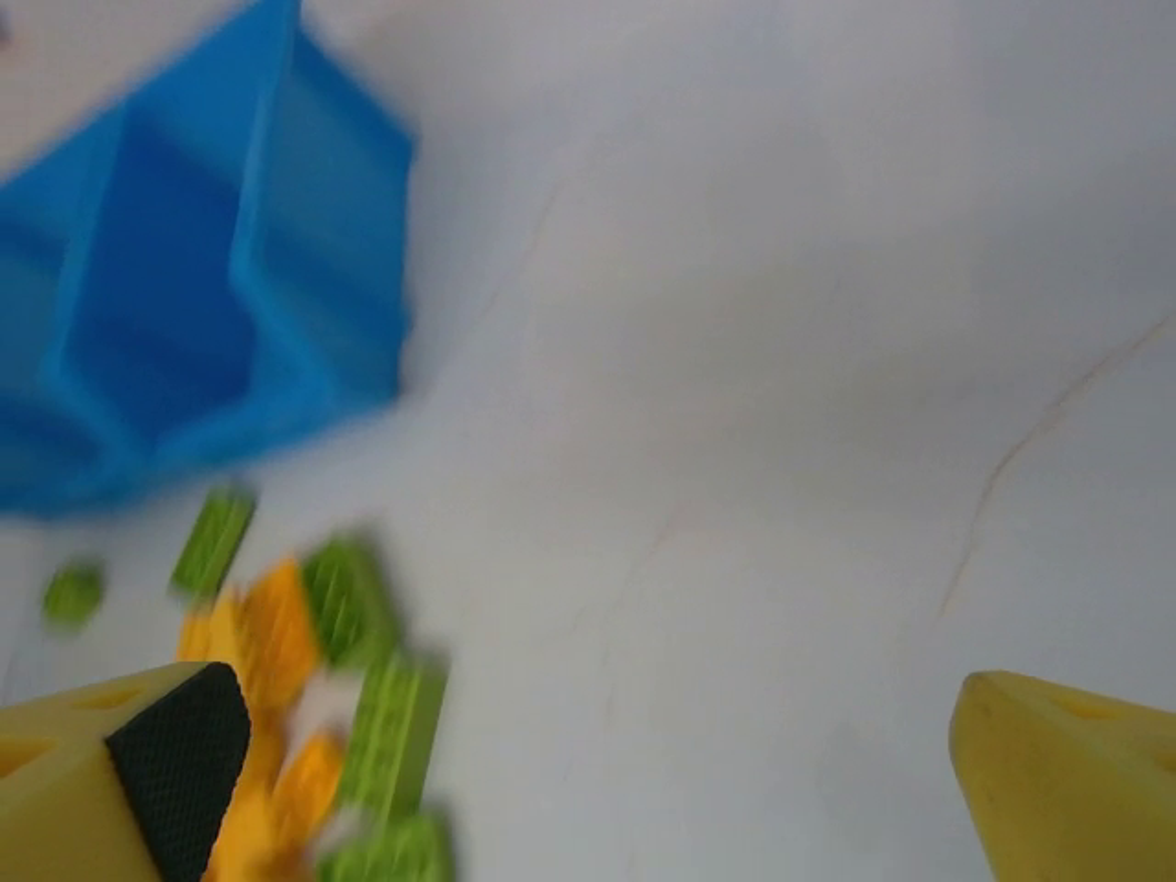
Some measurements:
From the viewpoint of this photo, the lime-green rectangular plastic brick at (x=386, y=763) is 30 cm away.
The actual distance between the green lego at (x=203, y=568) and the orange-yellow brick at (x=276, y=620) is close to 9 cm.
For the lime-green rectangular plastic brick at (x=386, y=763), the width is 4 cm.
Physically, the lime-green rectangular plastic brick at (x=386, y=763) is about 6 cm in length.
